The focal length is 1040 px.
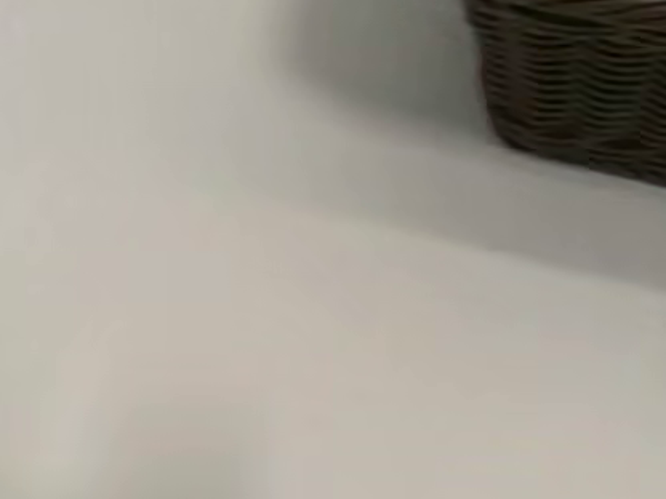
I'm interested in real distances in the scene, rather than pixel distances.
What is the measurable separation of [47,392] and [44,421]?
0.010m

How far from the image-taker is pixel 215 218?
36.4 centimetres

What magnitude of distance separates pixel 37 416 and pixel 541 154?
0.206m

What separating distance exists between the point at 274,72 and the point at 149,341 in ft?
0.446

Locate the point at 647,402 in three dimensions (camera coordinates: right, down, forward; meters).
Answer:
(0.096, 0.048, 0.328)

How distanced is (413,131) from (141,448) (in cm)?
16.5

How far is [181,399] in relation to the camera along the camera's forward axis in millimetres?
316

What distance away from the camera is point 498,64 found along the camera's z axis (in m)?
0.362

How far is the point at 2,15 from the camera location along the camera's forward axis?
0.426 metres

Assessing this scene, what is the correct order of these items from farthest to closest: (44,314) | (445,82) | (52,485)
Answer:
(445,82)
(44,314)
(52,485)

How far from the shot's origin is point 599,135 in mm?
370

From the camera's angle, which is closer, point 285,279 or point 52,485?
point 52,485

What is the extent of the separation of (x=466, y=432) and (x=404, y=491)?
0.094ft

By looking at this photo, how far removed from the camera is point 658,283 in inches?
14.13

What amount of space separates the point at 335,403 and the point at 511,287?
7.6cm

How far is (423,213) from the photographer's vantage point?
14.65 inches

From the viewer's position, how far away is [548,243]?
36.7 cm

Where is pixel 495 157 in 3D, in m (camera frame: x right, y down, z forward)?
(0.058, -0.033, 0.392)

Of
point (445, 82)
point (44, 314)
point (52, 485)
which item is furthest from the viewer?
point (445, 82)

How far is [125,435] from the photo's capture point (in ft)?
1.003

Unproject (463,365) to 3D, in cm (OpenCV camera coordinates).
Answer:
(4.0, 3.7, 33.2)

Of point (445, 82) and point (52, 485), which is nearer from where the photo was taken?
point (52, 485)
